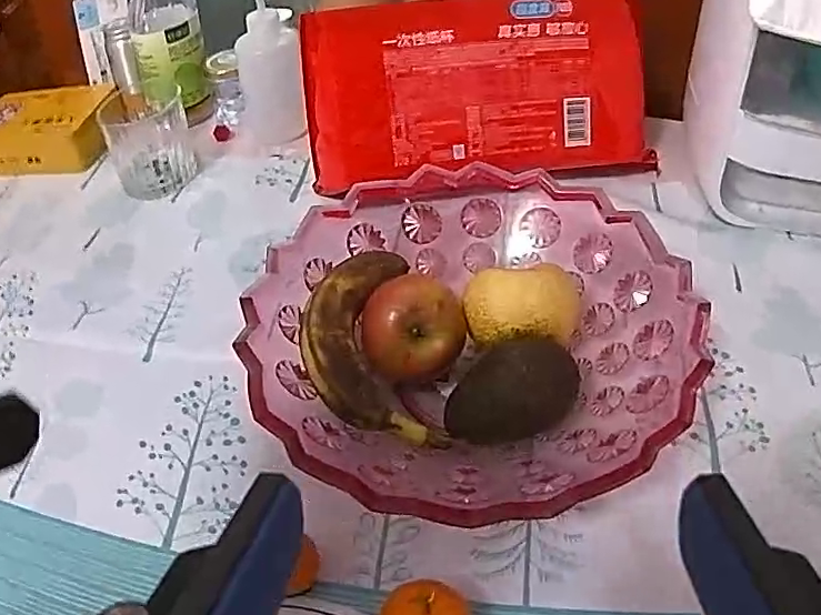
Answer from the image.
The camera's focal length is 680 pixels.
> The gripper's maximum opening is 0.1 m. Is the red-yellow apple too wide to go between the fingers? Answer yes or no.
no
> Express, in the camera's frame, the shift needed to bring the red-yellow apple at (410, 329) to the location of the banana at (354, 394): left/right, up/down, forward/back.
left 0.029 m; down 0.036 m; back 0.025 m
